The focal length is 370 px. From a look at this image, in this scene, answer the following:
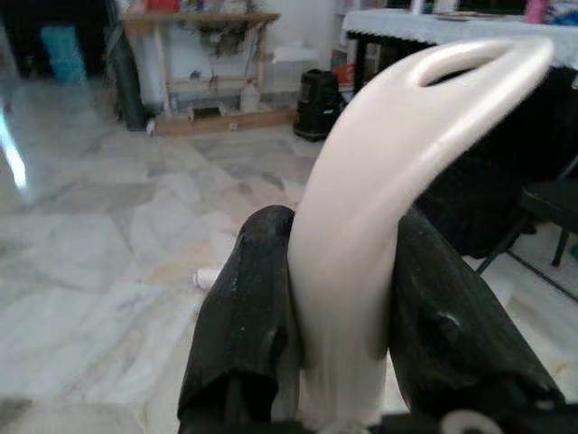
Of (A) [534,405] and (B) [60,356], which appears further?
(B) [60,356]

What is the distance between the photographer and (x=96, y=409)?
86.4 centimetres

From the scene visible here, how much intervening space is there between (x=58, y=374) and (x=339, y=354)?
3.657ft

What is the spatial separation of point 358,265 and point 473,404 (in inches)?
1.78

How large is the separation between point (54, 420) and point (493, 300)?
1072mm

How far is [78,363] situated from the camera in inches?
37.65

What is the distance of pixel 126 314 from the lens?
3.604 ft

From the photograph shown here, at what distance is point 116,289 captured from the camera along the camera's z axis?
1.187m

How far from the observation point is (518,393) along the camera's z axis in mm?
74

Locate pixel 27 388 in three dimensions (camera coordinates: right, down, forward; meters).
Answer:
(-0.643, 0.429, 0.901)

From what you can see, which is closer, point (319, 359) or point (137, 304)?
point (319, 359)

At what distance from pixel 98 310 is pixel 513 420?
4.052ft

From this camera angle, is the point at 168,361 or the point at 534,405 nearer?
the point at 534,405

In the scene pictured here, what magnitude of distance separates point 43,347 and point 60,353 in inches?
2.27

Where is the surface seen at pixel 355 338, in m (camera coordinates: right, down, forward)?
(0.013, 0.024, 0.070)

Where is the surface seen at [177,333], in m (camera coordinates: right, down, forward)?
(-0.319, 0.342, 1.046)

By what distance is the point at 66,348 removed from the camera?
0.993m

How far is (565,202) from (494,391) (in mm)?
1002

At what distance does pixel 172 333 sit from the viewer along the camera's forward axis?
1.045 meters

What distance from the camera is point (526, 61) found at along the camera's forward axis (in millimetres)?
75

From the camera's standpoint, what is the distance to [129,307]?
44.09 inches
